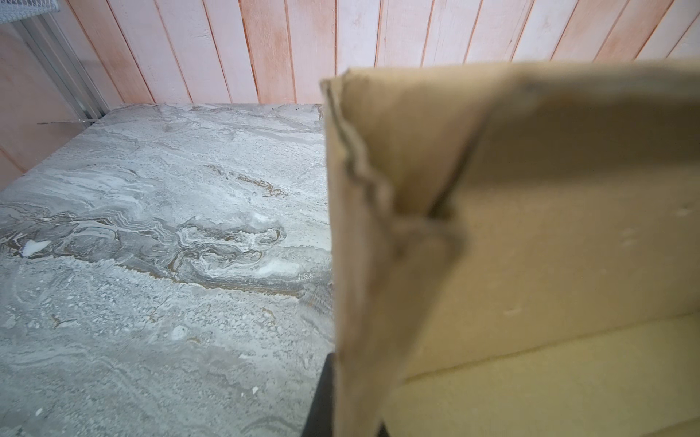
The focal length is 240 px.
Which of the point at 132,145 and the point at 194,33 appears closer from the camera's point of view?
the point at 132,145

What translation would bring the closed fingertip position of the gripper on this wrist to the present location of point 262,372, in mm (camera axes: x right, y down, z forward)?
(-51, 39, 66)

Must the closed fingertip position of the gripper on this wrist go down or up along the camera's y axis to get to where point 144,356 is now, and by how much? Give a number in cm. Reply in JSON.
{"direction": "down", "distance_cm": 3.2}

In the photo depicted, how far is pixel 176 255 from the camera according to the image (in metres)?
0.221

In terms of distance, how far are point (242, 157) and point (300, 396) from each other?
0.272 m

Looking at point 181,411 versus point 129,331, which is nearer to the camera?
point 181,411

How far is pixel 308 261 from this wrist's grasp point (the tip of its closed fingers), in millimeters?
128

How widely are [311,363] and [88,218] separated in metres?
0.269

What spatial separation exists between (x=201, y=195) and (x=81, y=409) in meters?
0.186

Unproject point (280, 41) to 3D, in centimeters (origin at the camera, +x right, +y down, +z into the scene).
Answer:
(-9.8, -26.9, 38.4)

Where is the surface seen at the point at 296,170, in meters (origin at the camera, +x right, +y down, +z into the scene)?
(-0.058, -0.064, 0.306)

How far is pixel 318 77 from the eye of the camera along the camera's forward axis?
0.417 m

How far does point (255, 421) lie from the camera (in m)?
0.144

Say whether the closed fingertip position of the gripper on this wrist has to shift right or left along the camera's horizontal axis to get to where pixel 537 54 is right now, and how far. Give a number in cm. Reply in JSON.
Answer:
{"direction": "right", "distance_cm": 31.7}

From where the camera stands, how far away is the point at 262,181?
291mm

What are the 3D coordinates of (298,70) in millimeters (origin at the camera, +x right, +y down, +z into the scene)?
(-74, -242, 410)

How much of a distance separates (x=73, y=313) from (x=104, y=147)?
25.6cm

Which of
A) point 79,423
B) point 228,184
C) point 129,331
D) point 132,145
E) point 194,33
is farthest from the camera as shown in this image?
point 194,33

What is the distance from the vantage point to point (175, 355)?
0.167m

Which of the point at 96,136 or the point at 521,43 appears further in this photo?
the point at 521,43

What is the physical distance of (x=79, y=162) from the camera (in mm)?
315

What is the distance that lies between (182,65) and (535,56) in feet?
1.892

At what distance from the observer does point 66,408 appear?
0.146 metres

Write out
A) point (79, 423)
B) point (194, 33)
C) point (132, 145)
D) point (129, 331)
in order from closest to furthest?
point (79, 423), point (129, 331), point (132, 145), point (194, 33)

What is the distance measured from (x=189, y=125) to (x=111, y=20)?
6.93 inches

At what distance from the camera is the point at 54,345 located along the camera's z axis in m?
0.170

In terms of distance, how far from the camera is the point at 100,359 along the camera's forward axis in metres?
0.164
